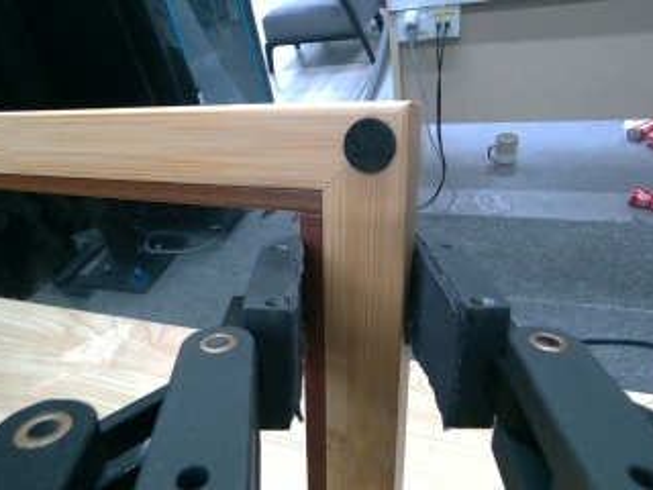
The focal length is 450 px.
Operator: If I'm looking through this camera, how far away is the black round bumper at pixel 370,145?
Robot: About 0.08 meters
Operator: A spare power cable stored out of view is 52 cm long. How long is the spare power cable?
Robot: The spare power cable is 52 cm long.
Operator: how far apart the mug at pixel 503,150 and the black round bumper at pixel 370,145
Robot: About 1.83 meters
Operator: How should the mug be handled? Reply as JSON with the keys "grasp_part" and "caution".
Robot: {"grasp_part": "handle", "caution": "keep it upright in case there is liquid inside"}
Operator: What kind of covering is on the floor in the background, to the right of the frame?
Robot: Grey carpet
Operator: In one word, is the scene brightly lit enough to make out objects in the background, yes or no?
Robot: Yes
